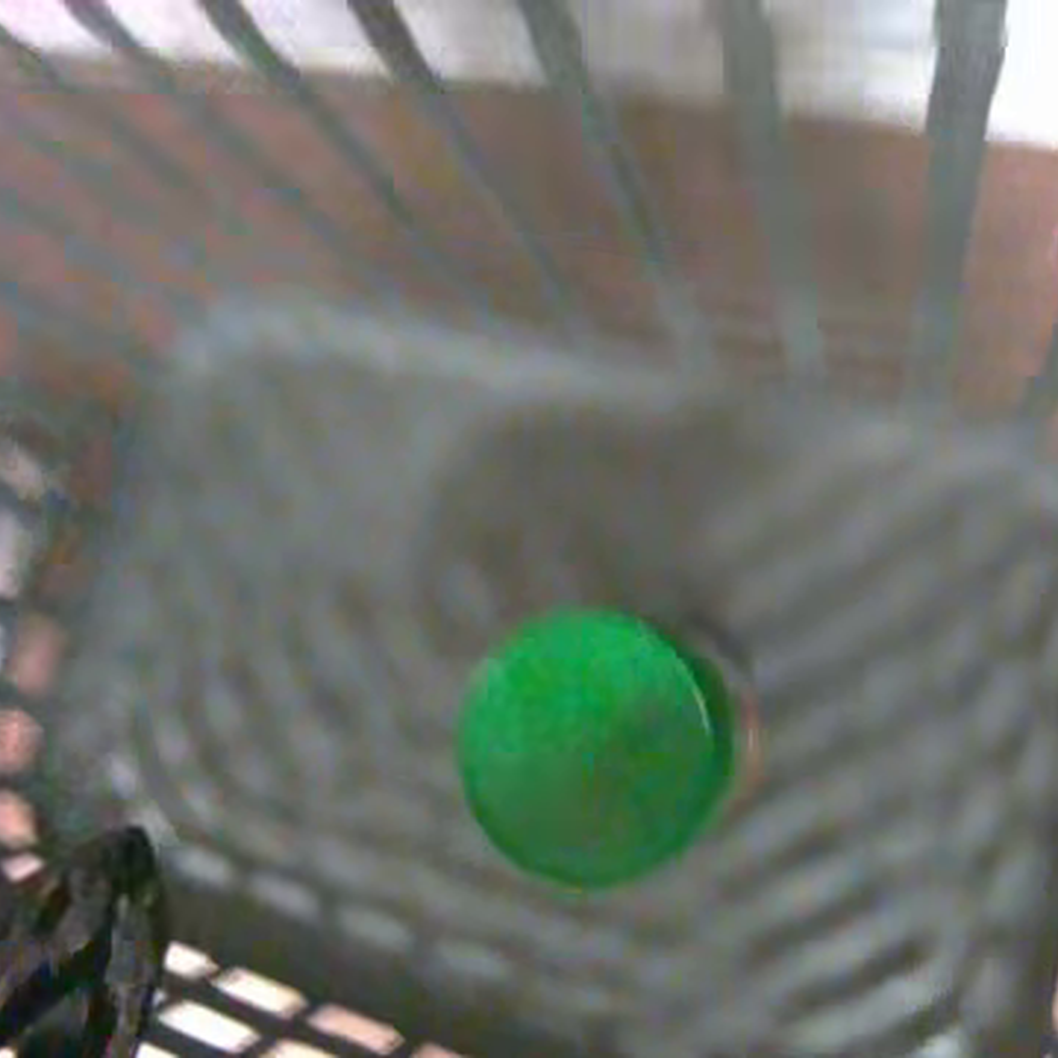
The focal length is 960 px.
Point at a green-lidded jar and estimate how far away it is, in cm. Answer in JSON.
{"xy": [606, 718], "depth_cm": 22.6}
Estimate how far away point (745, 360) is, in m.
0.310
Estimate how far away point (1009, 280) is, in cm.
22.2
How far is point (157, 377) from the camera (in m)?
0.365
